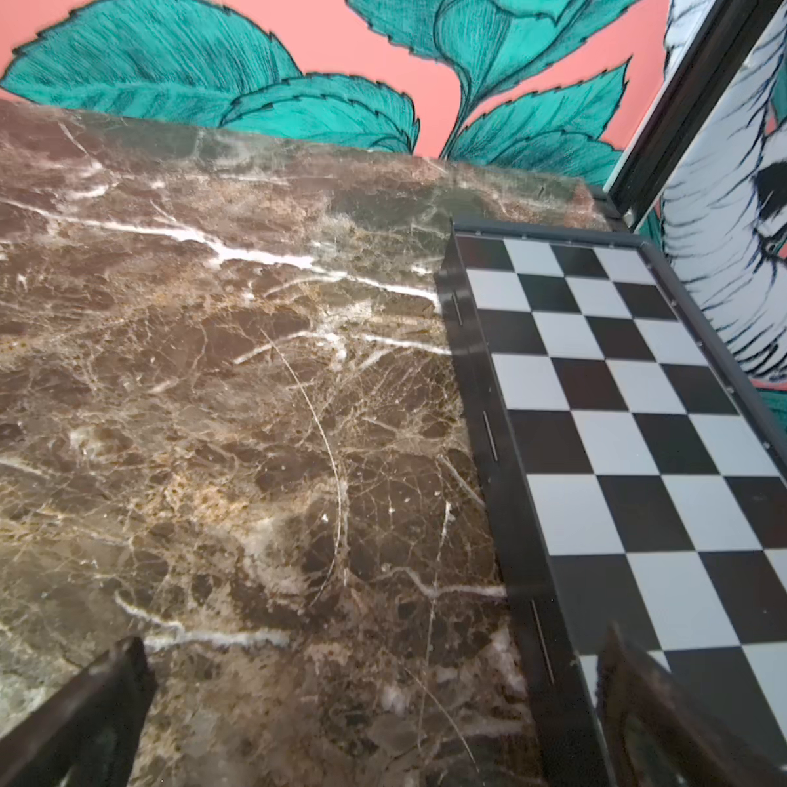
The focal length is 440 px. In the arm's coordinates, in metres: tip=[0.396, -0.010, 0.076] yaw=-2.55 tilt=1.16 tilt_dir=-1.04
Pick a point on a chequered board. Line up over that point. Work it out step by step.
Chequered board: at (665, 443)
Going straight down, the gripper lands at: (345, 705)
Error right in the image: about 0.124 m
Error up in the image: about 0.082 m
Image right, in the arm's axes = (cos(yaw), sin(yaw)) = (cos(-2.55), sin(-2.55)) = (-0.830, -0.558)
Image up, in the arm's axes = (-sin(yaw), cos(yaw)) = (0.558, -0.830)
Move = error right * image right + error up * image up = 0.124 * (-0.830, -0.558) + 0.082 * (0.558, -0.830) = (-0.057, -0.137) m
Target = tip + move = (0.396, -0.010) + (-0.057, -0.137) = (0.339, -0.147) m
Length of the move = sqrt((-0.057)^2 + (-0.137)^2) = 0.148 m
Lined up before the move (within 0.02 m)? 0.148 >= 0.02, so no
